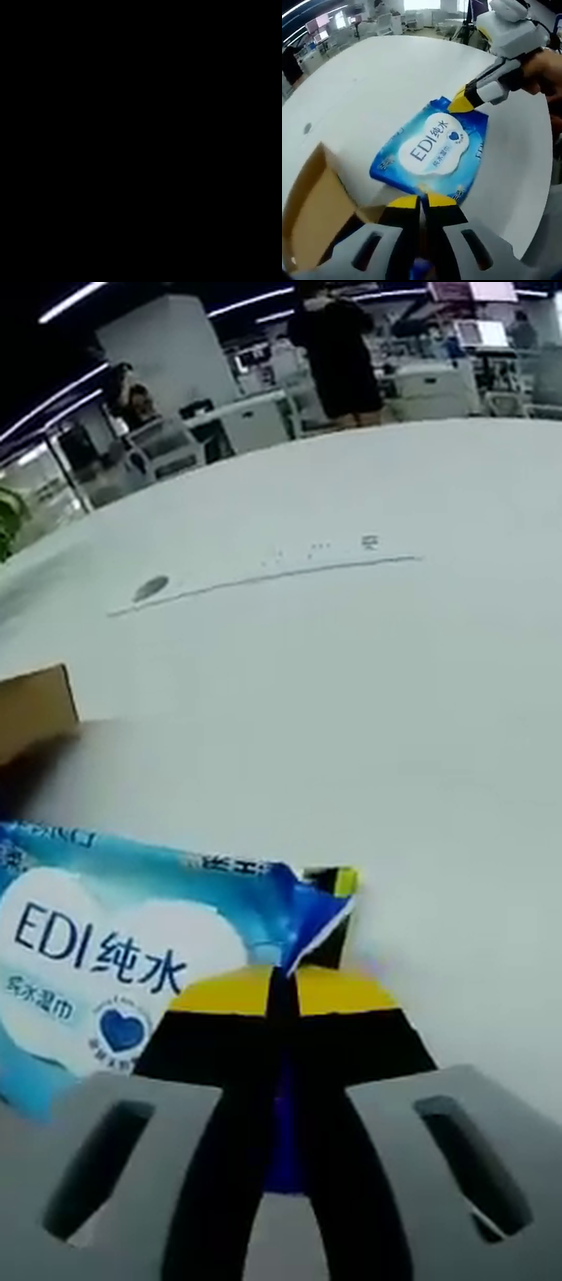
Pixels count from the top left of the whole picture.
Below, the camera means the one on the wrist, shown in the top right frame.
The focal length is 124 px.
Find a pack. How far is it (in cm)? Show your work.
Location: (433, 148)
Edge pixels: (395, 132), (478, 167)
Span in pixels = sqrt((478 - 395)^2 + (167 - 132)^2) = 90 px
True span ≈ 12.2 cm
Distance from the camera = focal length * true span / span in pixels = 124 * 12.2 / 90 = 16.8 cm
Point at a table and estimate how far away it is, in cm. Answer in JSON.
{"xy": [390, 75], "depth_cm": 31.0}
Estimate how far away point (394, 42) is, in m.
0.48
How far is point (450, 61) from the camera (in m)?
0.34
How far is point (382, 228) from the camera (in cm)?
5.3
